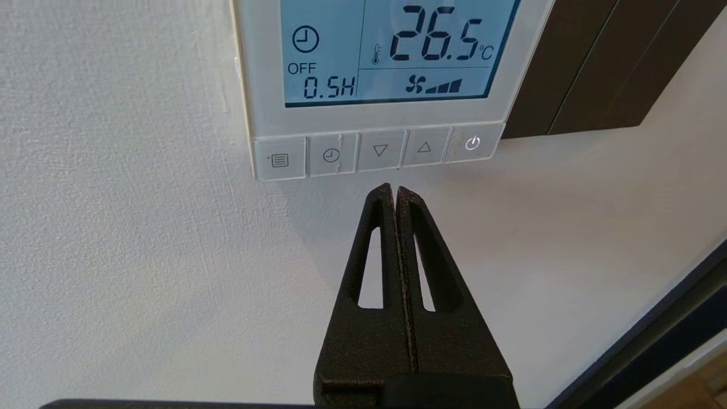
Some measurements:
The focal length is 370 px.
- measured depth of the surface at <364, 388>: 7 cm
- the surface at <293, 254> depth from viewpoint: 17 cm
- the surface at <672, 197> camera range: 25 cm
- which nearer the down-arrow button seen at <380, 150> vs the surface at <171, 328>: the down-arrow button seen at <380, 150>
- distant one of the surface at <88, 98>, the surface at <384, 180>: the surface at <384, 180>
